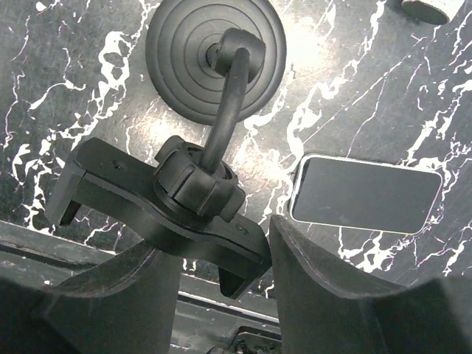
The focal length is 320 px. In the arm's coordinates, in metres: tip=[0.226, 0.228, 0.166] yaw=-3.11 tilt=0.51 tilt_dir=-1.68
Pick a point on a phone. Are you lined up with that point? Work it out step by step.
Phone: at (352, 193)
Spot straight below the gripper: (227, 223)
Offset right in the picture ≈ 0.138 m
Offset up in the picture ≈ -0.053 m, after correcting for the viewing angle (in raw pixels, the point is above the landing spot)
Picture right, in the arm's axes = (cos(yaw), sin(yaw)) = (cos(-3.11), sin(-3.11)) = (-1.000, -0.032)
Picture up, in the arm's axes = (-sin(yaw), cos(yaw)) = (0.032, -1.000)
Move = offset right * picture right + offset up * picture up = 0.138 * (-1.000, -0.032) + (-0.053) * (0.032, -1.000) = (-0.140, 0.049) m
Target = tip + move = (0.226, 0.228) + (-0.140, 0.049) = (0.086, 0.277) m
Distance to move = sqrt((-0.140)^2 + 0.049^2) = 0.148 m
Lined up (within 0.02 m)? 0.148 >= 0.02, so no
